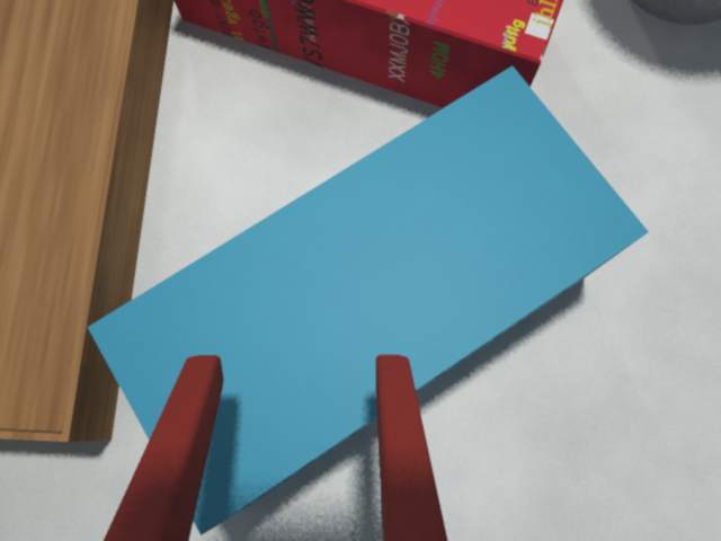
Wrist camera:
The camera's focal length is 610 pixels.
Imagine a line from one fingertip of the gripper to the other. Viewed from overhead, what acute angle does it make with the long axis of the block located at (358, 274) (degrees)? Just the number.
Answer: 33
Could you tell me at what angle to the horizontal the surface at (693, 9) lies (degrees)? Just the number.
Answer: 83
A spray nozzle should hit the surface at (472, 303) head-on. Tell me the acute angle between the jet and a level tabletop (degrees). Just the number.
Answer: 90
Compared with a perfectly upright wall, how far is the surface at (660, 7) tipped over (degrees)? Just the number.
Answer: 7
